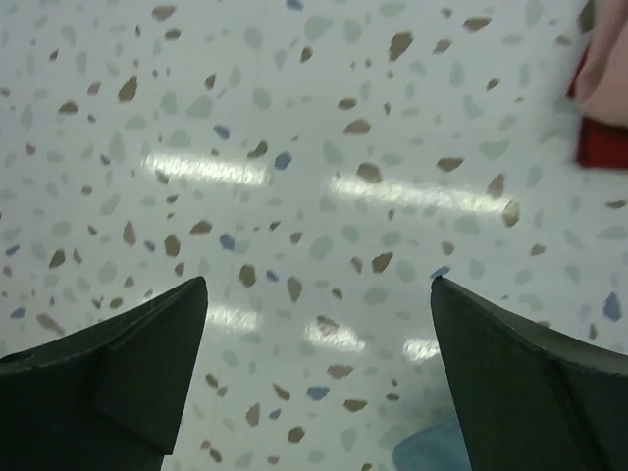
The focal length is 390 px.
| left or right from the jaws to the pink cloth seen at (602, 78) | Right |
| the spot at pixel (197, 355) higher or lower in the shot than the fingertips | Lower |
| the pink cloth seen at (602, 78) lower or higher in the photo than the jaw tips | Higher |
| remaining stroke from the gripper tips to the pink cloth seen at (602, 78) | 6.7 inches |
